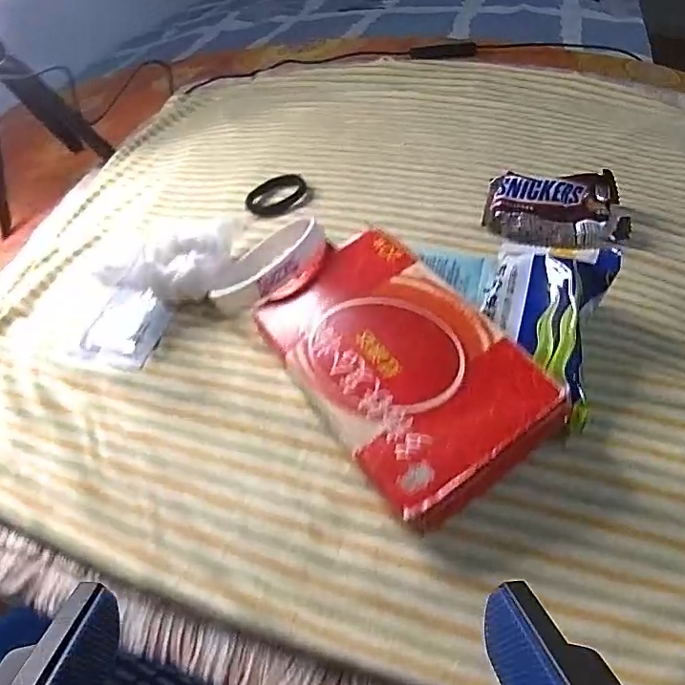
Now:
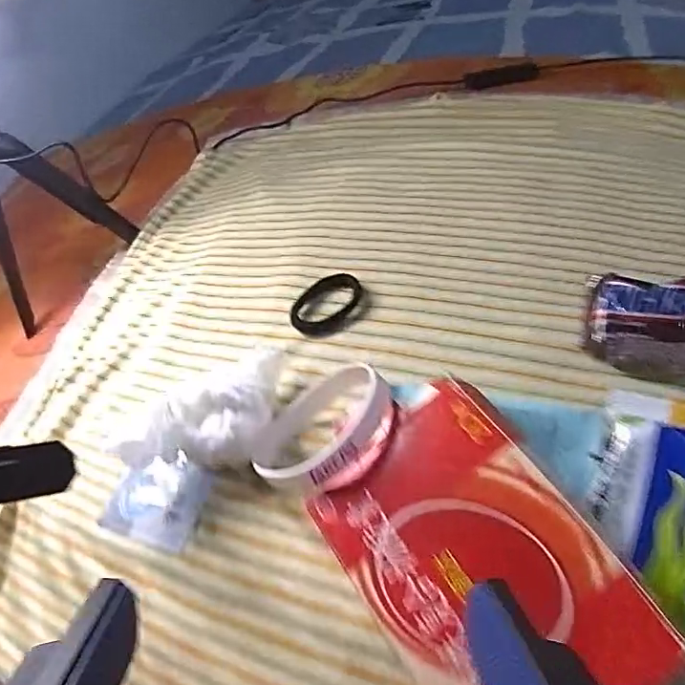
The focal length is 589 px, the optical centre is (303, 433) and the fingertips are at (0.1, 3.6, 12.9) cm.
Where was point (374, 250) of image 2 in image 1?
[318, 162]
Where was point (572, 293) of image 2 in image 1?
[479, 191]
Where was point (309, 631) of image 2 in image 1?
[248, 413]
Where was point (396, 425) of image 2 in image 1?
[329, 256]
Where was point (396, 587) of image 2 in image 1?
[324, 360]
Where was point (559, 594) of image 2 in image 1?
[456, 356]
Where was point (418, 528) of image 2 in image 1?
[344, 318]
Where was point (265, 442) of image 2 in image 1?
[220, 278]
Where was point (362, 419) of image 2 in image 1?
[302, 245]
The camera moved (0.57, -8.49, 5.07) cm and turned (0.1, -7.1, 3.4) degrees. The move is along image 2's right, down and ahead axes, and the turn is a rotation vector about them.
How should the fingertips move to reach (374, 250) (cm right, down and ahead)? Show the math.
In image 1: (318, 162)
Lens distortion: too large to triangulate
Depth by eye ~ 32.8 cm
Right of the camera ~ 4.1 cm
Down from the camera ~ -10.6 cm
Offset = (right, down, depth) - fingertips = (4.1, -10.6, 32.8) - (0.1, 3.6, 12.9) = (4.0, -14.2, 19.9) cm
Would closing now pinch that exact spot? no
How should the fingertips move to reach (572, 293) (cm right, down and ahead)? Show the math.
In image 1: (479, 191)
Lens distortion: too large to triangulate
Depth by eye ~ 26.0 cm
Right of the camera ~ 13.1 cm
Down from the camera ~ -6.8 cm
Offset = (right, down, depth) - fingertips = (13.1, -6.8, 26.0) - (0.1, 3.6, 12.9) = (13.0, -10.4, 13.1) cm
Would closing now pinch that exact spot? no
